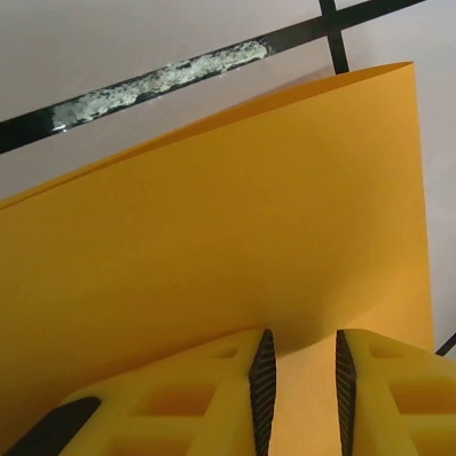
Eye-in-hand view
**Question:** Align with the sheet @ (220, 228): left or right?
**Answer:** left

